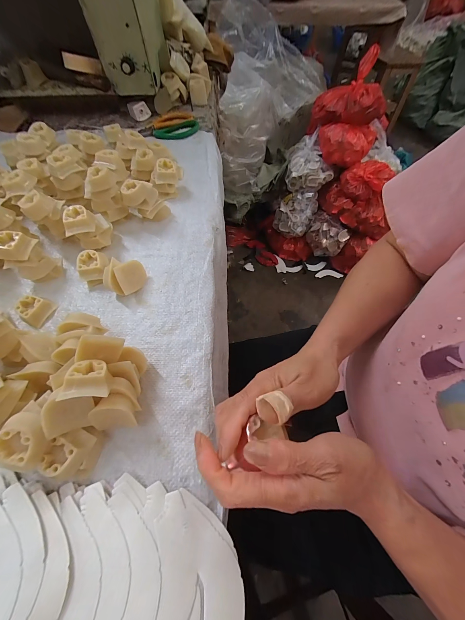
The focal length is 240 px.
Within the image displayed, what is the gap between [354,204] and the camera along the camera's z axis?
1.038 m

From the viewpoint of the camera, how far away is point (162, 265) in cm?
36.4

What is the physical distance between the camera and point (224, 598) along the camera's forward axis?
198 millimetres

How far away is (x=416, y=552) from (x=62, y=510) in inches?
10.94

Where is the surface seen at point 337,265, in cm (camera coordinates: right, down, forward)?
(53.5, -22.4, 122.7)

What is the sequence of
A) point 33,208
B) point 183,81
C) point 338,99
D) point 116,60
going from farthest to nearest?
point 338,99
point 183,81
point 116,60
point 33,208

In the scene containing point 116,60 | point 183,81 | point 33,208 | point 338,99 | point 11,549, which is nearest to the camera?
point 11,549

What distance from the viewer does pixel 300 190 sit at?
1120 millimetres

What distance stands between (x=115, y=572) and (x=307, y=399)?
0.694 feet

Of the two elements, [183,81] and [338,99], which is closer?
[183,81]

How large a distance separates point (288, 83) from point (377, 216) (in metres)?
0.696

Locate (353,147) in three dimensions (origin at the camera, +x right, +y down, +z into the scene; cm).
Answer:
(50.1, -67.3, 100.0)

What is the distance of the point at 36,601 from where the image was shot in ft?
0.596

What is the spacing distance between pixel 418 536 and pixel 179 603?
18.7 centimetres

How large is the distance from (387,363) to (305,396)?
112 mm

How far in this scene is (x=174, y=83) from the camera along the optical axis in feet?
1.853

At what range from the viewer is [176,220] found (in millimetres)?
407

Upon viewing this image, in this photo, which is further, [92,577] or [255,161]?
[255,161]

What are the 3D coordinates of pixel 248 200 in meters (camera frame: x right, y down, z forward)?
(0.071, -0.491, 1.081)

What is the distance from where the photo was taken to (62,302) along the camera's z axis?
1.099ft

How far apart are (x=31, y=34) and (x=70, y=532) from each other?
88.9 cm

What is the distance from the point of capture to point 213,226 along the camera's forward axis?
1.333 feet
